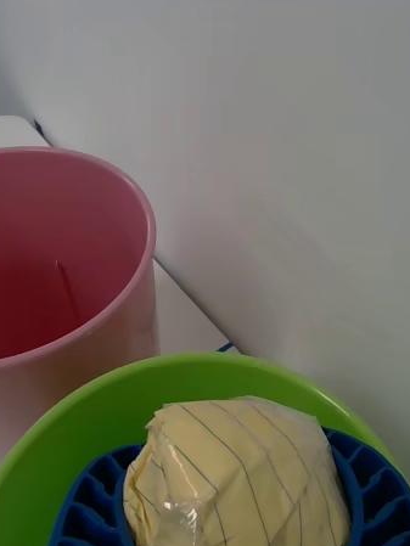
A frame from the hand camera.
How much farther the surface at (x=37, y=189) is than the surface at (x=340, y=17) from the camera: 10.7 cm.
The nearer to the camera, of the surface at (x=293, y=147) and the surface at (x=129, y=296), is the surface at (x=129, y=296).
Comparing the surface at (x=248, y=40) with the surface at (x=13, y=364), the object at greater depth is the surface at (x=248, y=40).
